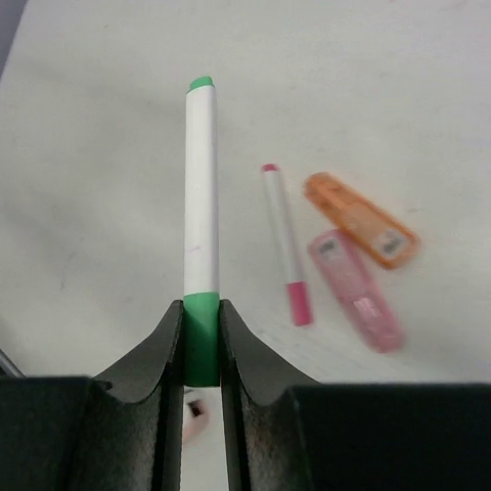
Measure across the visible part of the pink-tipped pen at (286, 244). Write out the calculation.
Actual size ≈ 12.3 cm
Opposite edges: (269, 164), (304, 325)
Size in pixels = √((304 − 269)² + (325 − 164)²) = 165 px
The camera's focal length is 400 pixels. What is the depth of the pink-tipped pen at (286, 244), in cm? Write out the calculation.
Depth = focal length × actual size / size in pixels = 400 × 12.3 / 165 = 29.8 cm
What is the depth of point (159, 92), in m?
0.375
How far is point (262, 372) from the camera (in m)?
0.084
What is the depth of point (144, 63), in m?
0.388
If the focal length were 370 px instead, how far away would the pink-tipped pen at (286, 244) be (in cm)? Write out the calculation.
Depth = focal length × actual size / size in pixels = 370 × 12.3 / 165 = 27.6 cm
